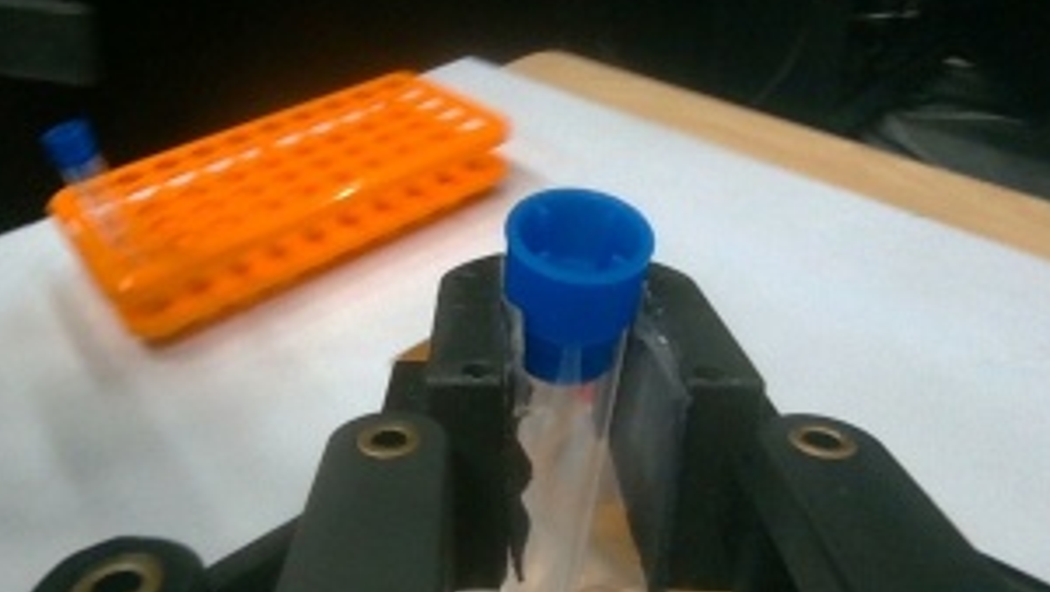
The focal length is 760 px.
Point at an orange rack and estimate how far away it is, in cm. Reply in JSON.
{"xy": [201, 225], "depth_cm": 38.5}
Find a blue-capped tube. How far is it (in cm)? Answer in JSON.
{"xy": [582, 239], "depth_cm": 7.6}
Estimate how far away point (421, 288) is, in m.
0.406
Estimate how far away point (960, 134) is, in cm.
176.5
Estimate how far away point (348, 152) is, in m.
0.441
